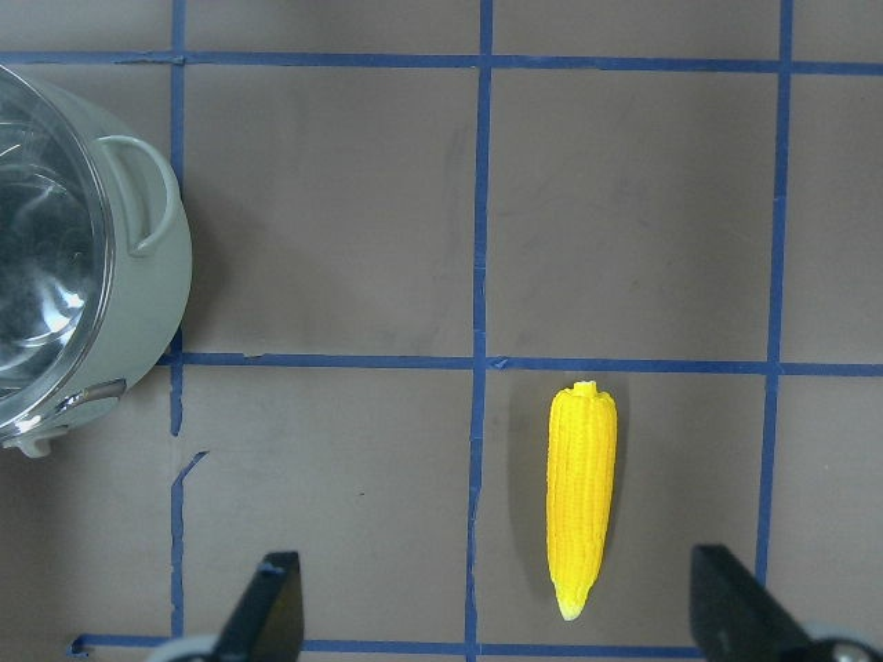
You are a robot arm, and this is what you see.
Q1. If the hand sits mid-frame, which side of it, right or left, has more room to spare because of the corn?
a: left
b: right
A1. a

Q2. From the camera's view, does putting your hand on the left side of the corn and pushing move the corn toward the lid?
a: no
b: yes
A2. a

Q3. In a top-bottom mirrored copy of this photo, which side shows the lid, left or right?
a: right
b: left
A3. b

